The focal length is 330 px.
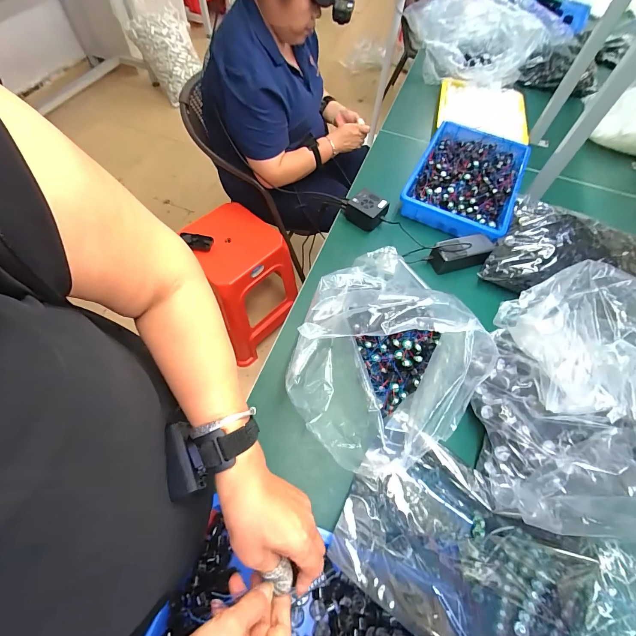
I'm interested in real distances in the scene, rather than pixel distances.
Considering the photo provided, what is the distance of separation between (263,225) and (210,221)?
0.182 metres

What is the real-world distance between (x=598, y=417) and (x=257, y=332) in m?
1.025

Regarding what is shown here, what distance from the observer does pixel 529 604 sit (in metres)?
0.411

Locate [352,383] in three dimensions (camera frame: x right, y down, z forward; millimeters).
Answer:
(63, 119, 596)

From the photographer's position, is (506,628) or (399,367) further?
(399,367)

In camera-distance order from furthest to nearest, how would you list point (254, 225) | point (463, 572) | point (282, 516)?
point (254, 225) → point (463, 572) → point (282, 516)

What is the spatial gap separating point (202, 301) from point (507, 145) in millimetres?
958

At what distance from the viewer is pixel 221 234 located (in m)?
1.106

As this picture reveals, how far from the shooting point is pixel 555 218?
0.680 m

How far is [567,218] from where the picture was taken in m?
0.674

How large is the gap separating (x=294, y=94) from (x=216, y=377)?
3.192 feet

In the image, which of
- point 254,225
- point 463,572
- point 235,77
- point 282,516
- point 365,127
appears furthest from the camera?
point 254,225

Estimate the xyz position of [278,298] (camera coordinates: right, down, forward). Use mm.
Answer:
(-188, -94, 1557)

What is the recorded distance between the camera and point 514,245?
689 mm

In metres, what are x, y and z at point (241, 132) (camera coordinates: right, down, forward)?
(-0.218, -0.531, 0.941)

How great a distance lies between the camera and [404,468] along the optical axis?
513mm

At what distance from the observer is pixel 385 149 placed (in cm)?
113.9

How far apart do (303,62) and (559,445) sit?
118.6 cm

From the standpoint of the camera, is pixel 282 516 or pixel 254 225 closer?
pixel 282 516

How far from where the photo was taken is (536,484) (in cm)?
44.4

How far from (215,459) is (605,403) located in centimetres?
46.6

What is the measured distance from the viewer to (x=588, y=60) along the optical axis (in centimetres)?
82.7

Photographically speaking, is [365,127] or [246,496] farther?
[365,127]
